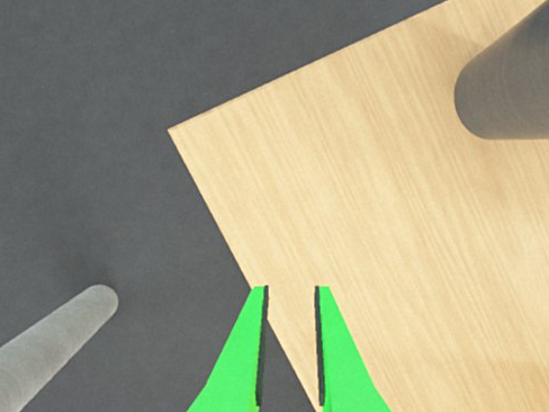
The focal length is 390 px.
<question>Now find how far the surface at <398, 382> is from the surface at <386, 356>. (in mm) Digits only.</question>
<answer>19</answer>
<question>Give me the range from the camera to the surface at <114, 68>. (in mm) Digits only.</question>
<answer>1006</answer>
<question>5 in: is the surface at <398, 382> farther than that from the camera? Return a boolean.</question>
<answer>True</answer>
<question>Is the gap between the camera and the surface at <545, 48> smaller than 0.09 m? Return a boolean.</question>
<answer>False</answer>
